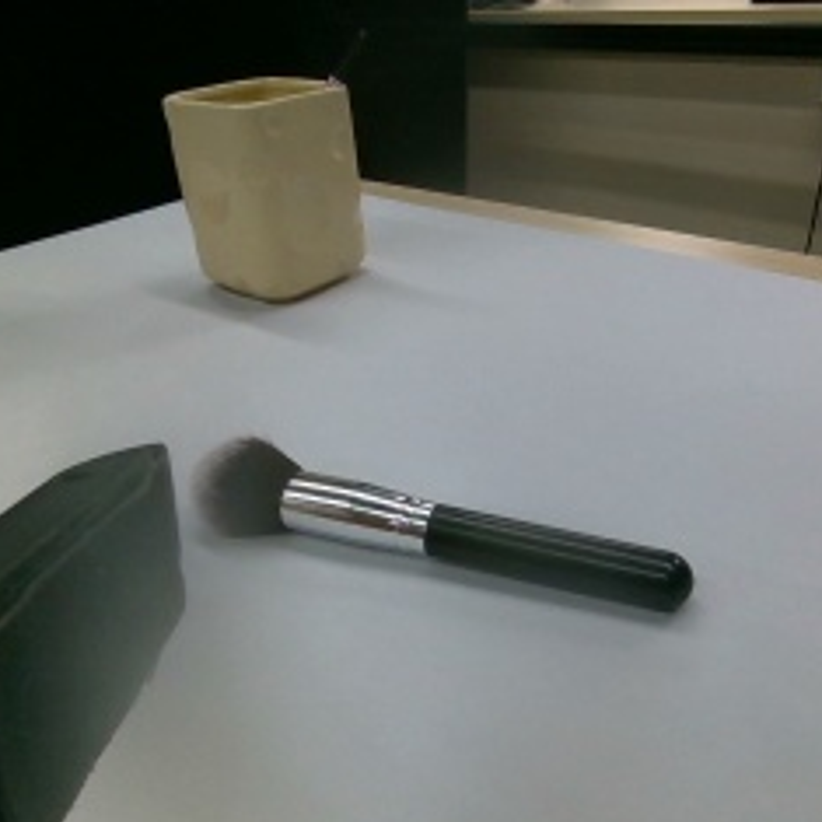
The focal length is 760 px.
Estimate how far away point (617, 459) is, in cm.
28.7
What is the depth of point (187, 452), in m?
0.305
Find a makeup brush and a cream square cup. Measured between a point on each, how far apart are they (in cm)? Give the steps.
Makeup brush: at (260, 494), depth: about 25.0 cm
Cream square cup: at (260, 131), depth: about 38.4 cm
Offset across the image: about 17.5 cm
Depth offset = 38.4 - 25.0 = 13.4 cm
Straight-line distance = sqrt(offset across the image^2 + depth offset^2) = sqrt(17.5^2 + 13.4^2) = 22.0 cm
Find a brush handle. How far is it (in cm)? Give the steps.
Location: (634, 575)
Edges: (426, 528), (689, 587)
Size in pixels = sqrt((689 - 426)^2 + (587 - 528)^2) = 270 px
Real size: about 8.0 cm
Depth = focal length * real size / size in pixels = 760 * 8.0 / 270 = 22.5 cm
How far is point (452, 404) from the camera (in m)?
0.329
